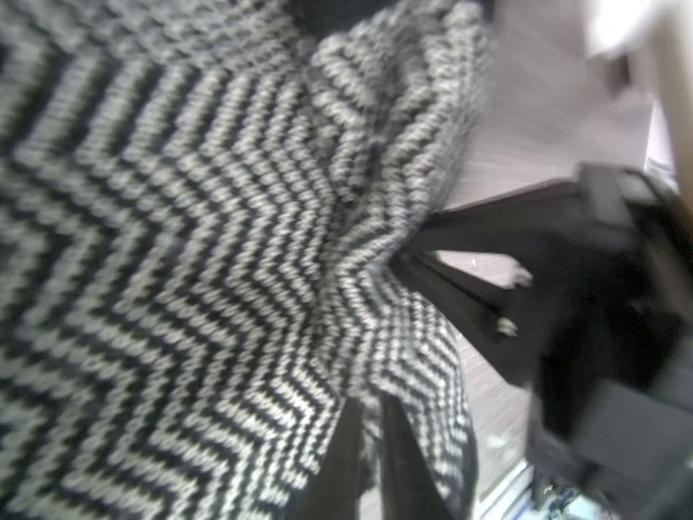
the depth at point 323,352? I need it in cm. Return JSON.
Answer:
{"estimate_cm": 14.0}
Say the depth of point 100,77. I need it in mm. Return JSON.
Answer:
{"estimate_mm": 83}
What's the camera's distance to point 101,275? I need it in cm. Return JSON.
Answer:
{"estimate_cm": 10.0}
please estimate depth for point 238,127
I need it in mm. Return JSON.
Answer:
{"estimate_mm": 106}
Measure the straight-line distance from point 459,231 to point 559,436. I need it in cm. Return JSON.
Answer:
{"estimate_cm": 6.3}
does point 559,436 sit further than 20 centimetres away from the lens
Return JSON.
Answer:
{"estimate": false}
